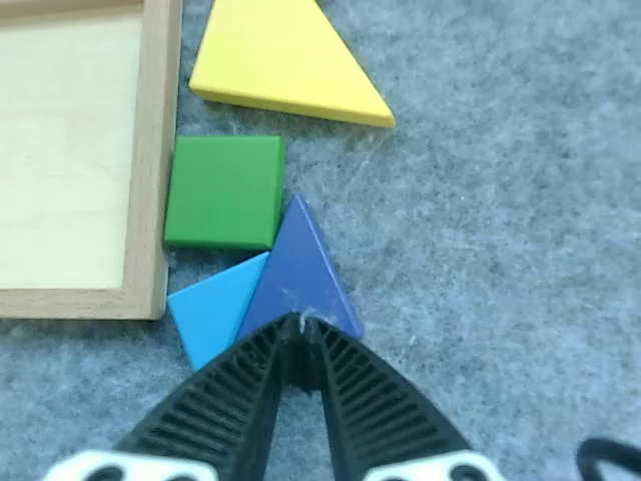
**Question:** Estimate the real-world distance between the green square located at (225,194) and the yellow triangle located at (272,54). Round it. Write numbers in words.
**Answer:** five centimetres

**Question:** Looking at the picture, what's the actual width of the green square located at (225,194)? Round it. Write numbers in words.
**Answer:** four centimetres

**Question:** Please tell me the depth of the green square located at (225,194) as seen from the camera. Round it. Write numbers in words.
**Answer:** fourteen centimetres

